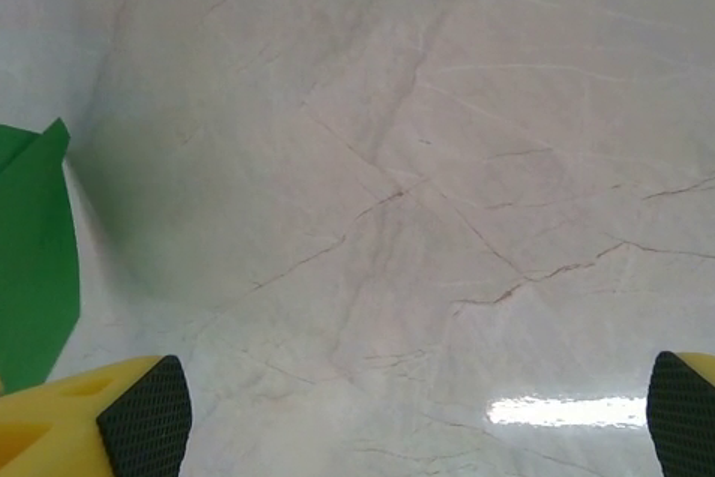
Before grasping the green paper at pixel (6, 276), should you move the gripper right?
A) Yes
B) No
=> B)
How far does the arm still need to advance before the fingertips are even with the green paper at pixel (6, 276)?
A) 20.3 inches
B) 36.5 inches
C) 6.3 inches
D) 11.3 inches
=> C)
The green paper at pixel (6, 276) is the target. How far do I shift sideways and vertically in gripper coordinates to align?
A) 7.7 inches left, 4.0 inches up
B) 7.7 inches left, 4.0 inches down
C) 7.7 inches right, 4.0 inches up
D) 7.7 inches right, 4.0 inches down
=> B)
